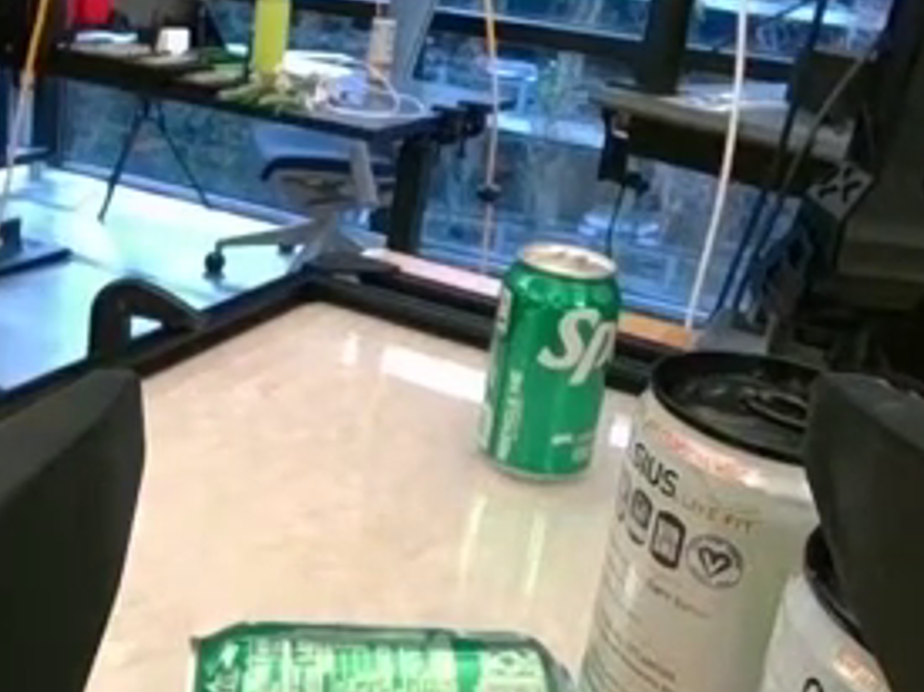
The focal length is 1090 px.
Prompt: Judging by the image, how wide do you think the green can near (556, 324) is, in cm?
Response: about 5.9 cm

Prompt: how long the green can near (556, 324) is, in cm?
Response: about 12.7 cm

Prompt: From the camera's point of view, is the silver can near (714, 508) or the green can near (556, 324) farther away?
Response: the green can

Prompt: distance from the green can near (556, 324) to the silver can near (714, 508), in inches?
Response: about 14.4 in

